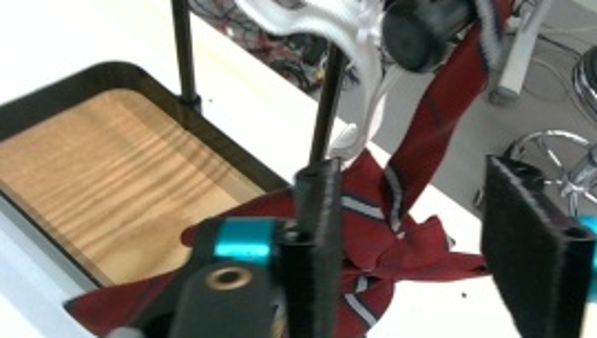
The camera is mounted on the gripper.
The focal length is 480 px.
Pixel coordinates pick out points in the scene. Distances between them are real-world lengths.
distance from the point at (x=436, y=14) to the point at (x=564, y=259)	0.050m
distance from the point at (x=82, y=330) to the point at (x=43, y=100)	0.124m
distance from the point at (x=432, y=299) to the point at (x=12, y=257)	0.208m
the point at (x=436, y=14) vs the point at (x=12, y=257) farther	the point at (x=12, y=257)
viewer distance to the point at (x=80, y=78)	0.282m
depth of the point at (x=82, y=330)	0.221m
